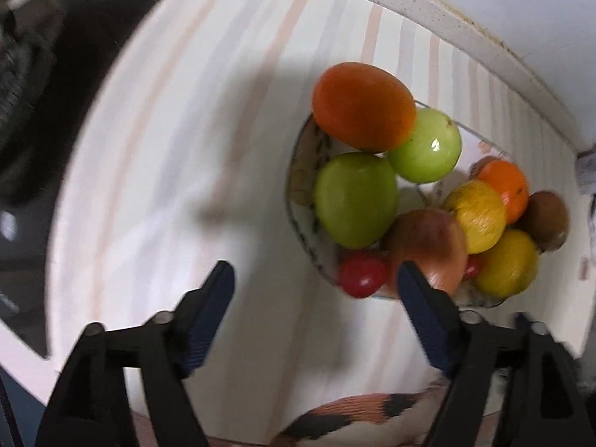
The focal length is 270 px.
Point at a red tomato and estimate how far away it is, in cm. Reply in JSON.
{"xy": [364, 272], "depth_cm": 14.7}
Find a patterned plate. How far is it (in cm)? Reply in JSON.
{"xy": [313, 149], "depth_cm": 18.1}
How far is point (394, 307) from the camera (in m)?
0.20
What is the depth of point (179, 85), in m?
0.18
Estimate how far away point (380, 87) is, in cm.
13.1
